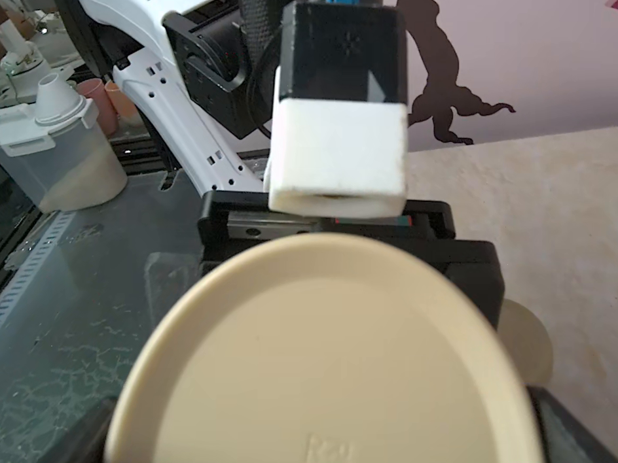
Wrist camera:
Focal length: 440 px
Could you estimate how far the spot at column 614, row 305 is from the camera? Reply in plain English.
Seen from the camera, the spot at column 614, row 305 lies at a depth of 48.4 cm.
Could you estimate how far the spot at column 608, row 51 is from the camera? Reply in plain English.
Seen from the camera, the spot at column 608, row 51 lies at a depth of 63.0 cm.
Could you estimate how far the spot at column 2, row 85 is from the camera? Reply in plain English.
Seen from the camera, the spot at column 2, row 85 lies at a depth of 127.1 cm.
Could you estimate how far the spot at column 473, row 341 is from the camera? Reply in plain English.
Seen from the camera, the spot at column 473, row 341 lies at a depth of 8.1 cm.
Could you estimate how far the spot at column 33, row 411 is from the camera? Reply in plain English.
Seen from the camera, the spot at column 33, row 411 lies at a depth of 57.4 cm.
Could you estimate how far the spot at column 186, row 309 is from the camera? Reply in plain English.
Seen from the camera, the spot at column 186, row 309 lies at a depth of 8.6 cm.
